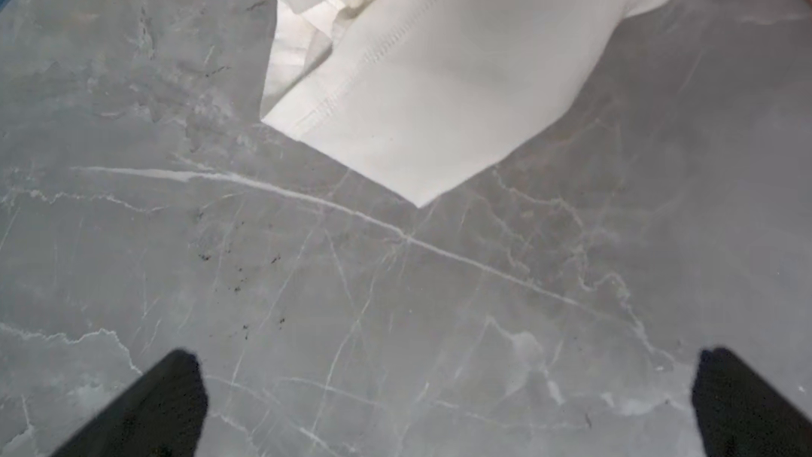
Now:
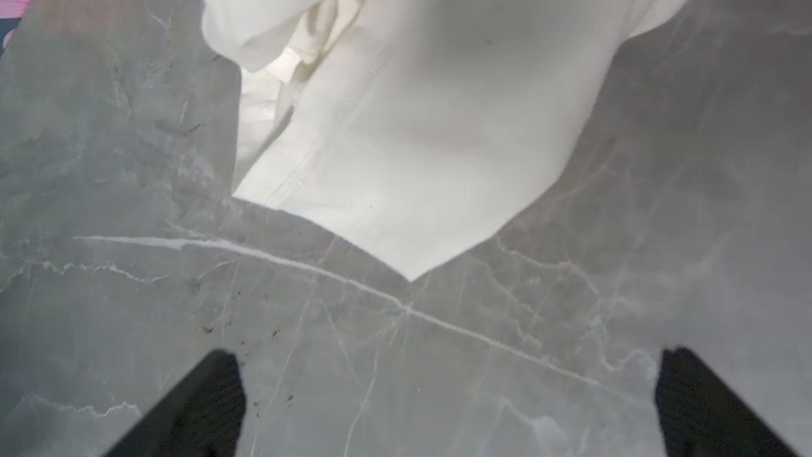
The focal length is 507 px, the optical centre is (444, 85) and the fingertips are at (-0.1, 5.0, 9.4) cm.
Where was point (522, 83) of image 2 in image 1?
[545, 33]
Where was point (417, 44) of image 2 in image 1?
out of view
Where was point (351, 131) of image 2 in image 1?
[388, 65]
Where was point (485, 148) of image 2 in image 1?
[505, 85]
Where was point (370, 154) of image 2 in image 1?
[402, 86]
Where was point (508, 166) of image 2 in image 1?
[523, 102]
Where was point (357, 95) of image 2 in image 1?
[399, 32]
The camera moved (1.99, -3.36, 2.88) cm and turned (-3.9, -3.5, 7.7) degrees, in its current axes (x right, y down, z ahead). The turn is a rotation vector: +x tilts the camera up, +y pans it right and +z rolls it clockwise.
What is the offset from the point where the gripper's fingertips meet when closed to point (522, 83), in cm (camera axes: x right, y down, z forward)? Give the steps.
Match in image 1: (545, 33)
Lens distortion: small
Corrected for the turn = (545, 33) rotated by (3.9, 3.5, -7.7) degrees = (568, -19)
Parallax in y = -19 - 83 = -102 px
Pixels from centre = -19 - 85 = -104 px
Depth = (focal length · move down - pixels from centre · move ahead) / parallax = (507 · (-3.36) - (-104) · 2.88) / (-102) = (-1703.52 - (-299.52)) / (-102) = -1404 / (-102) = 13.8 cm
Right of the camera = (x - centre x) · depth / focal length = (522 - 444) · 13.8 / 507 = 2.1 cm
Down from the camera = (y - centre y) · depth / focal length = (83 - 85) · 13.8 / 507 = -0.1 cm
Offset = (right, down, depth) - fingertips = (2.1, -0.1, 13.8) - (-0.1, 5.0, 9.4) = (2.2, -5.1, 4.4) cm
Between the fingers? no
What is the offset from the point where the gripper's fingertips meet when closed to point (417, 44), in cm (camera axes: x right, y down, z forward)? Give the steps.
Match in image 1: out of view, so can't triangulate
Estimated depth ≈ 14.7 cm
Right of the camera = (x - centre x) · depth / focal length = (417 - 444) · 14.7 / 507 = -0.8 cm
Down from the camera = (y - centre y) · depth / focal length = (44 - 85) · 14.7 / 507 = -1.2 cm
Offset = (right, down, depth) - fingertips = (-0.8, -1.2, 14.7) - (-0.1, 5.0, 9.4) = (-0.7, -6.2, 5.3) cm
Between the fingers? no
